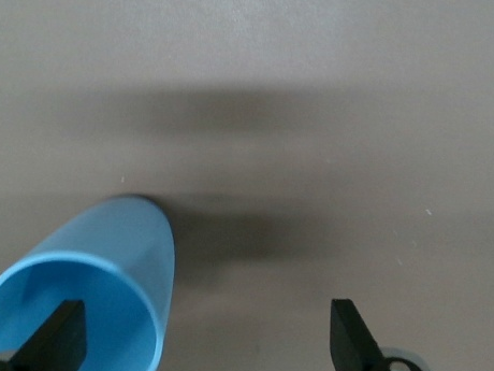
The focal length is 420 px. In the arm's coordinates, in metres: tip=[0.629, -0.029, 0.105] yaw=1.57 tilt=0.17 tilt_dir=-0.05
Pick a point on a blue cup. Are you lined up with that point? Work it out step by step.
Blue cup: at (109, 258)
Spot straight below the gripper: (220, 198)
Error right in the picture ~ -0.045 m
Error up in the picture ~ 0.011 m, after correcting for the viewing angle (in raw pixels, the point is below the landing spot)
Picture right, in the arm's axes = (cos(yaw), sin(yaw)) = (cos(1.57), sin(1.57)) = (0.001, 1.000)
Picture up, in the arm's axes = (-sin(yaw), cos(yaw)) = (-1.000, 0.001)
Move = error right * picture right + error up * picture up = -0.045 * (0.001, 1.000) + 0.011 * (-1.000, 0.001) = (-0.011, -0.045) m
New position = tip + move = (0.629, -0.029) + (-0.011, -0.045) = (0.618, -0.074) m
Length of the move = sqrt((-0.011)**2 + (-0.045)**2) = 0.046 m
Lined up (within 0.02 m)? 0.046 >= 0.02, so no
